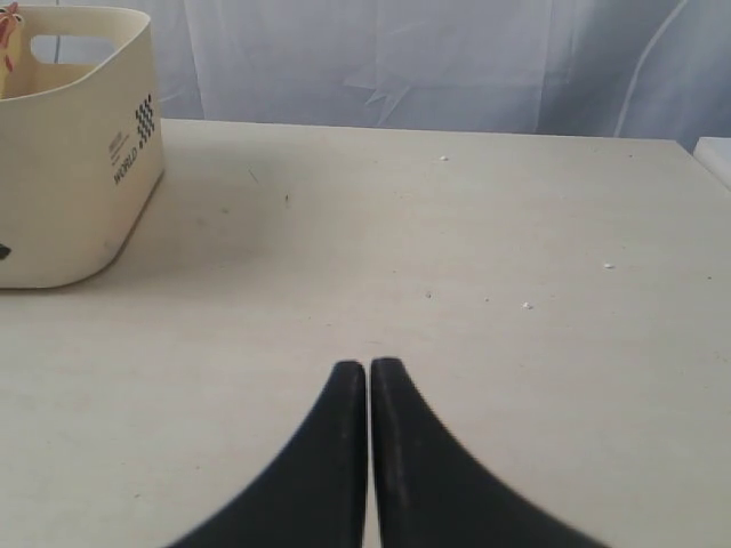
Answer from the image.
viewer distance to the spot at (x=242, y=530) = 6.3 centimeters
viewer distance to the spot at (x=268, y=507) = 6.8 centimeters
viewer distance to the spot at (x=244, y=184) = 54.3 centimeters
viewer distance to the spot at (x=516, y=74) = 73.7 centimeters
